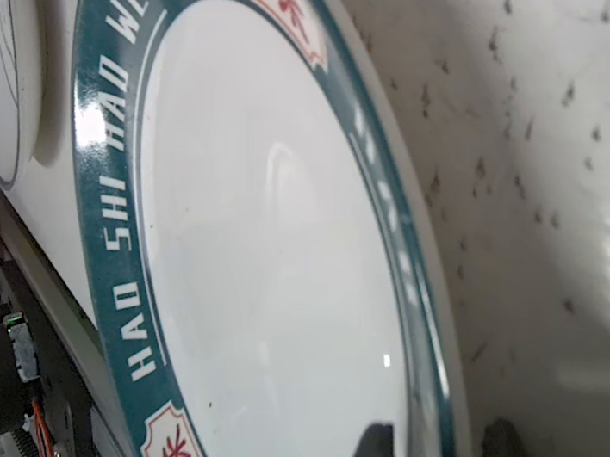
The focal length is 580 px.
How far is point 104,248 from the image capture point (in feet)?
0.721

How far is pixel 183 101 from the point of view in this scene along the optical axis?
162mm

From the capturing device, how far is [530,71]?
0.072m

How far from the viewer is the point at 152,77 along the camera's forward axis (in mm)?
173

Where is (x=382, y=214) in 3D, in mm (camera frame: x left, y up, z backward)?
(-11, 2, -82)

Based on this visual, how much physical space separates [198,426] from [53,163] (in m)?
0.195

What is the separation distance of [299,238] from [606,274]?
0.068m

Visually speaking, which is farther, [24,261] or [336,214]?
[24,261]

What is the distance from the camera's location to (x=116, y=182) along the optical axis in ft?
0.681

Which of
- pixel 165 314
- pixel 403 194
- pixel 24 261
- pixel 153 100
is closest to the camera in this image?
pixel 403 194

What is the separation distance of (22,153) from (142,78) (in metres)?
0.169

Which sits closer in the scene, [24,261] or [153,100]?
[153,100]

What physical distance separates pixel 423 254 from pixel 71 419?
33.1 cm

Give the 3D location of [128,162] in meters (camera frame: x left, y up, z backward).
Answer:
(0.053, 0.021, -0.200)

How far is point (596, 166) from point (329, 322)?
0.069 meters

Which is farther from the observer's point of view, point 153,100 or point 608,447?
point 153,100

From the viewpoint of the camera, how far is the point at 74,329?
0.392m

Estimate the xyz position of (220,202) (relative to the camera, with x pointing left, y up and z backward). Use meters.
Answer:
(0.020, 0.007, -0.157)

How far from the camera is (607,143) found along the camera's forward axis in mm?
66

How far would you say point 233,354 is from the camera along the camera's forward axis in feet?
0.563

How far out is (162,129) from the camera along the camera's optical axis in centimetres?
17.8

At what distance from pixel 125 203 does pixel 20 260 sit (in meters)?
0.322

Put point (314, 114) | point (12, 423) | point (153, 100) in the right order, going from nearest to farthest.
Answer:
point (314, 114), point (153, 100), point (12, 423)
